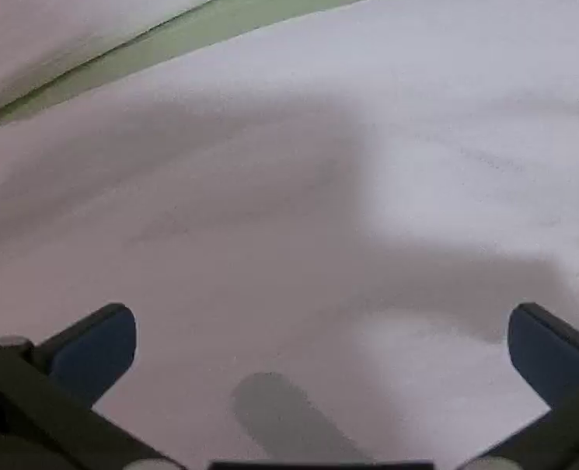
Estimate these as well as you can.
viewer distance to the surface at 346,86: 27.9 cm
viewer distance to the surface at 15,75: 35.9 cm
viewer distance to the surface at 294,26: 31.3 cm
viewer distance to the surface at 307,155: 26.3 cm
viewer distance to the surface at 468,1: 29.8 cm
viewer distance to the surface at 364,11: 30.8 cm
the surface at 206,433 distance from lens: 19.8 cm
